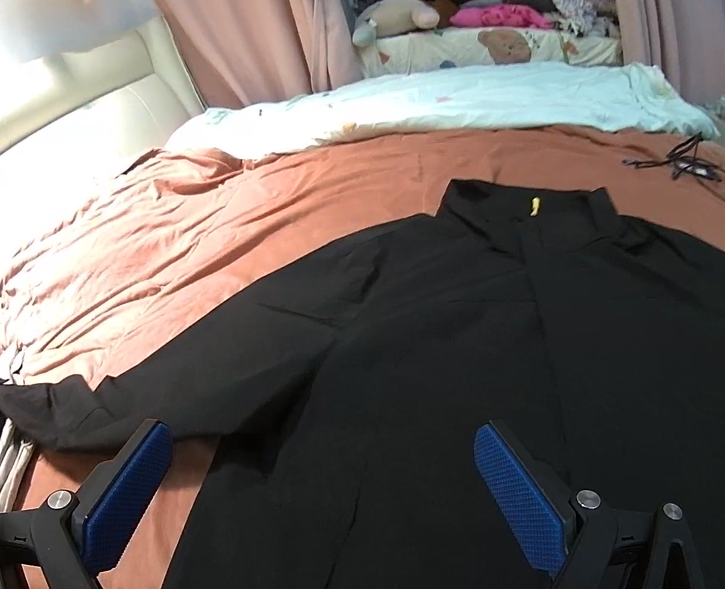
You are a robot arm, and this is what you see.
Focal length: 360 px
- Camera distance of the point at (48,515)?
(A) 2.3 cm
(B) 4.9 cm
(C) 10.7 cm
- (B)
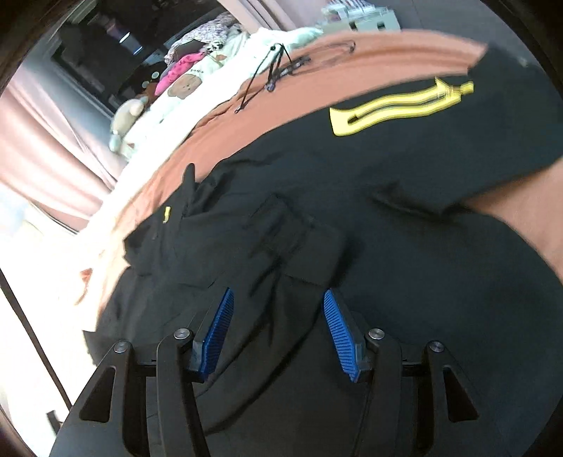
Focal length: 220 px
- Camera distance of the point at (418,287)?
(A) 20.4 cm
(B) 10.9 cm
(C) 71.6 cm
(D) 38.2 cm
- (B)
